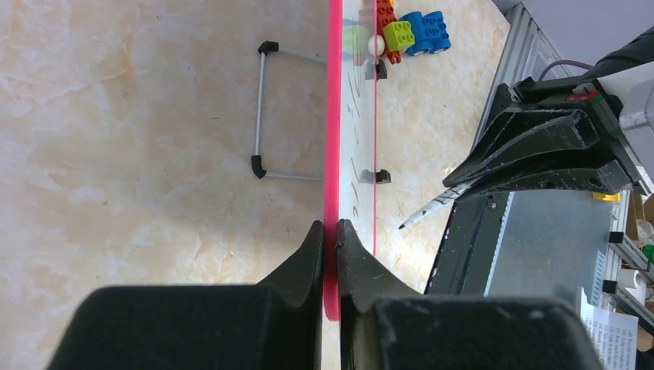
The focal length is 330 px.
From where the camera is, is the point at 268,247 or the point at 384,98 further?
the point at 384,98

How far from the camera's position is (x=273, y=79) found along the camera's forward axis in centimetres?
38.5

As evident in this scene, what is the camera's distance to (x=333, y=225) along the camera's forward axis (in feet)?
0.433

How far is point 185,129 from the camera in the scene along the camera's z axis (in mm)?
330

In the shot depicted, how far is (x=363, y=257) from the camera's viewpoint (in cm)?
9.9

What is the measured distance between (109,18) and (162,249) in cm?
22.0

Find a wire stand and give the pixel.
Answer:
(260, 96)

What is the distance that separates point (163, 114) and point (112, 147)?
0.178 ft

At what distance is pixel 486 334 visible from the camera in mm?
31

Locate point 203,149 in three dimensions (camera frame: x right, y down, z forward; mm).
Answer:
(-131, -35, 337)

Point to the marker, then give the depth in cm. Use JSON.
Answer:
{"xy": [432, 206], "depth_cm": 29.0}

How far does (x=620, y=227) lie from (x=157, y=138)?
3.405 ft

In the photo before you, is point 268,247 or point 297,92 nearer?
point 268,247

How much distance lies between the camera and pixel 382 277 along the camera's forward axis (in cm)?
8.4

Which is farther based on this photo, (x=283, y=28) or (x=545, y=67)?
(x=545, y=67)

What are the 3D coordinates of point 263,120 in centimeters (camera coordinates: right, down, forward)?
(-7.8, -7.2, 37.5)

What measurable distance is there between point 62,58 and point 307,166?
0.249 meters

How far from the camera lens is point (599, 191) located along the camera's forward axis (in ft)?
0.678

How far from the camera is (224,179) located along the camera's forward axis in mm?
346
